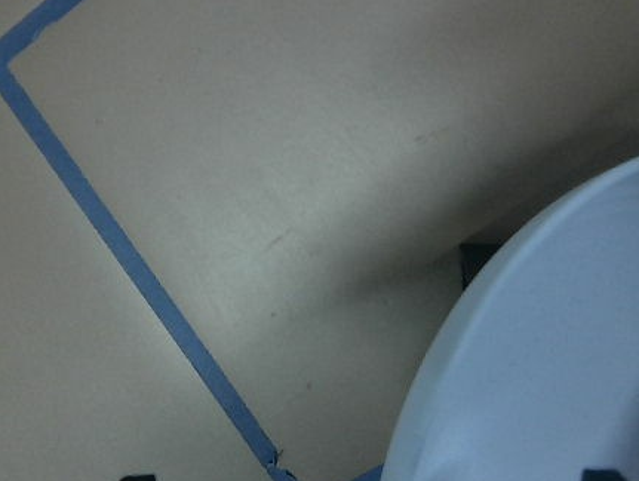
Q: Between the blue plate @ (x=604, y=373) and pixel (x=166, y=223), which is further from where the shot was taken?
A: pixel (x=166, y=223)
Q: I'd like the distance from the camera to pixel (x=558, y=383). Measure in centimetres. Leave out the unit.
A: 22
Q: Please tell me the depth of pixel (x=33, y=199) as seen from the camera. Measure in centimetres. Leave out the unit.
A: 29
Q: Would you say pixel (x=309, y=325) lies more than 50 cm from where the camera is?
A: no
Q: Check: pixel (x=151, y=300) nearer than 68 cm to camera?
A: yes
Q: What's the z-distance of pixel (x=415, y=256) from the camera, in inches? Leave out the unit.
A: 11
